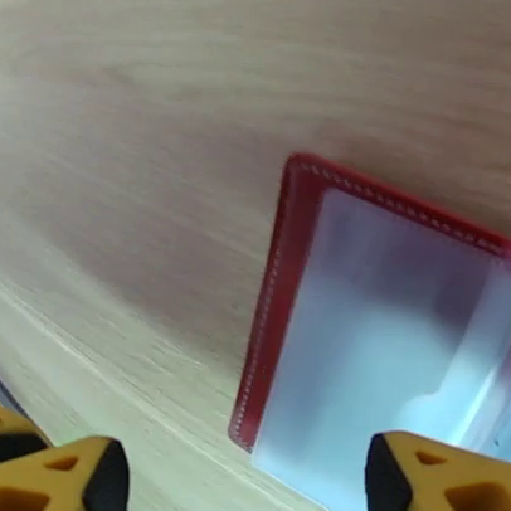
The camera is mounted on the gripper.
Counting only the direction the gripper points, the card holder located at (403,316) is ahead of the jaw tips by 3.6 centimeters.
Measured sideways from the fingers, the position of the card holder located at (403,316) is 3.7 centimeters right.
